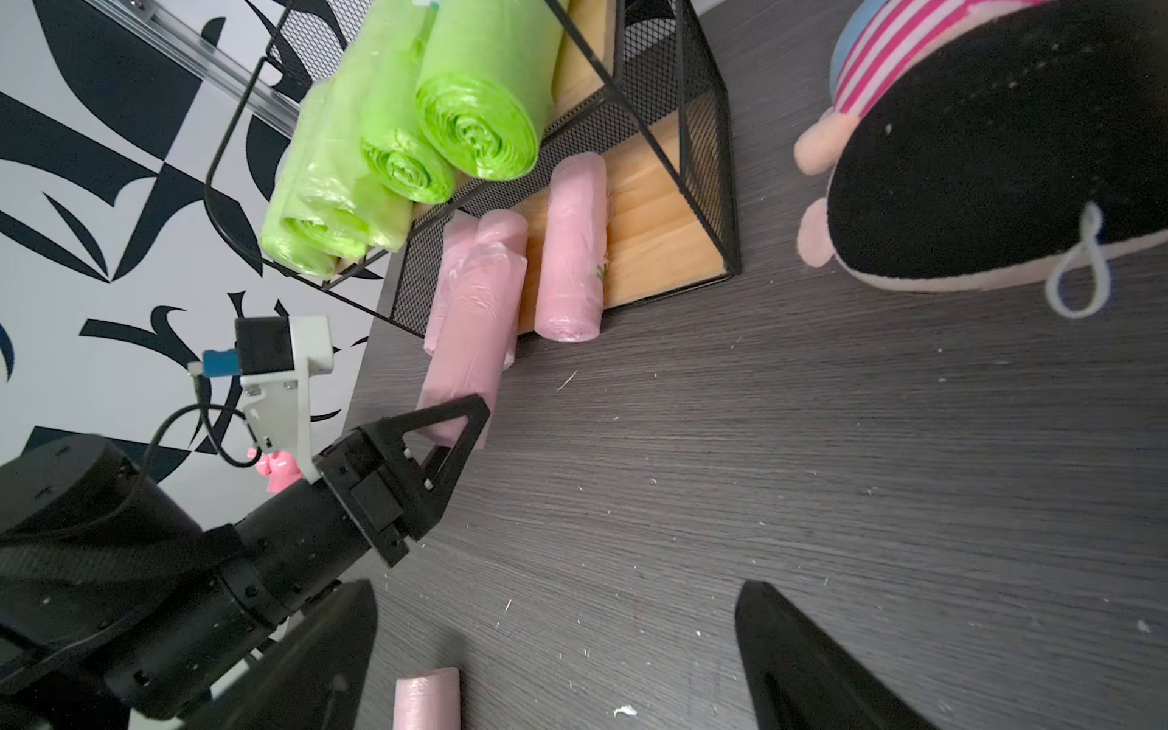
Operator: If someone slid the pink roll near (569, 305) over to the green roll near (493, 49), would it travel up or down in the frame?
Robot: Up.
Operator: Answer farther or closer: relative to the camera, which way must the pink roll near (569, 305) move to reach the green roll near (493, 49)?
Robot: Closer.
